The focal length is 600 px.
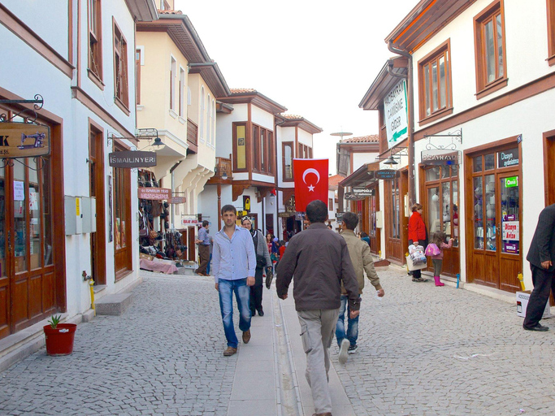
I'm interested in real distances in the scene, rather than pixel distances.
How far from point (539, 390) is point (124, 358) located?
4.33m

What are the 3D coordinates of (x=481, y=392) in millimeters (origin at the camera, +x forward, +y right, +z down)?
(5395, 1816, 1639)

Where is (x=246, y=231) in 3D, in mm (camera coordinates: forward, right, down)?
(7574, -388, 291)

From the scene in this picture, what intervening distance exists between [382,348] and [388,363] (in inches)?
30.4

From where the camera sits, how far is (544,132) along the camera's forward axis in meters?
9.62

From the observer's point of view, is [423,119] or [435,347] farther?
[423,119]

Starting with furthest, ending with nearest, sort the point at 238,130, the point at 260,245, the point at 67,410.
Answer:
the point at 238,130
the point at 260,245
the point at 67,410

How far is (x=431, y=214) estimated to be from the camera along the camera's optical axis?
51.0ft

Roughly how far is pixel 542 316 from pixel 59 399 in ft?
21.1

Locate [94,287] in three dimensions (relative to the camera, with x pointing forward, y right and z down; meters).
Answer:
(11.21, -3.41, 1.48)

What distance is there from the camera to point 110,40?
1236 centimetres

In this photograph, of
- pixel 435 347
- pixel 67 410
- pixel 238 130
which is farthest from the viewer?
pixel 238 130

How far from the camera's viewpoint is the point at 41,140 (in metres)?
5.73

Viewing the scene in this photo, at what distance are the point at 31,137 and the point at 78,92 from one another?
4.19 metres

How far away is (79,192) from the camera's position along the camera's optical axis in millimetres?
9616

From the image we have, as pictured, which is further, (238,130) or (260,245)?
(238,130)

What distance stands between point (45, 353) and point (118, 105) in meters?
7.32

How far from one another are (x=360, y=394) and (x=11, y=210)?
4.57m

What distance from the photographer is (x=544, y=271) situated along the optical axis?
7.87m

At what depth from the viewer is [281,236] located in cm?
4263

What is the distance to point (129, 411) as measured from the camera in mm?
4977

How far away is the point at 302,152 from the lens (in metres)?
44.3
